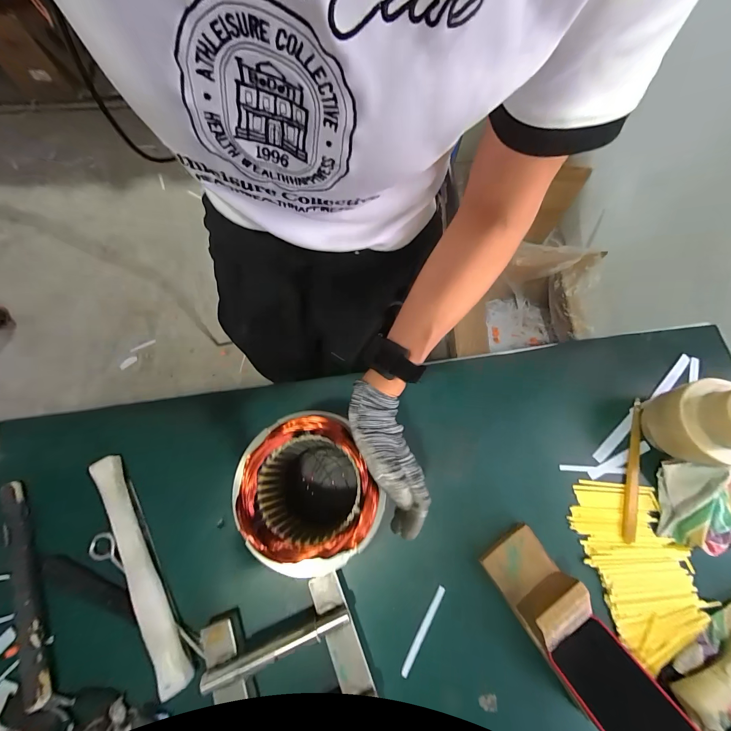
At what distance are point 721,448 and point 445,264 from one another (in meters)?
0.437

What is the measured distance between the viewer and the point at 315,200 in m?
0.225

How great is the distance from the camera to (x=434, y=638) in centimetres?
40.6

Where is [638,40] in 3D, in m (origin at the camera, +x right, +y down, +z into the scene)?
(0.141, -0.167, 0.163)

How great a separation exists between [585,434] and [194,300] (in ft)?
4.686

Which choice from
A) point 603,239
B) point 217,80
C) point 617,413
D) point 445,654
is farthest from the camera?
point 603,239

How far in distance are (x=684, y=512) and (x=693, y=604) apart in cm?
11.2

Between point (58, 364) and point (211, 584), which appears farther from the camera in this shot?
point (58, 364)

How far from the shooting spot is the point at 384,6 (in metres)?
0.129

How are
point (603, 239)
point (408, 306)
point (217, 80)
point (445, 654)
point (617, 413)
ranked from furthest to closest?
point (603, 239) > point (617, 413) > point (445, 654) > point (408, 306) > point (217, 80)

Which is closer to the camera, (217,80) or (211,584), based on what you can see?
(217,80)

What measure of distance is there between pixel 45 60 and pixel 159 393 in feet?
5.900

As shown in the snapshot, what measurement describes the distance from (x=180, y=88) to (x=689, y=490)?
2.285ft

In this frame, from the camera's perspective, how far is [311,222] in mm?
278

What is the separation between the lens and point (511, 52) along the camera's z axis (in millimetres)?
150

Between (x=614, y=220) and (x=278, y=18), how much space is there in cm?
153.2

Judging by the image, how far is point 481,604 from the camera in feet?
1.391

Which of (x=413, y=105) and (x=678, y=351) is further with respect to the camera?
(x=678, y=351)

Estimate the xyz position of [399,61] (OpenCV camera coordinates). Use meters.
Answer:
(0.015, -0.138, 0.144)

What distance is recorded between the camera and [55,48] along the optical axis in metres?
1.538

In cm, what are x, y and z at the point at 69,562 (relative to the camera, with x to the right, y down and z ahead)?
(-38.9, 25.9, 41.6)

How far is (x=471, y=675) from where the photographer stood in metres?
0.397

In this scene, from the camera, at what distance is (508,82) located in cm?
16.1
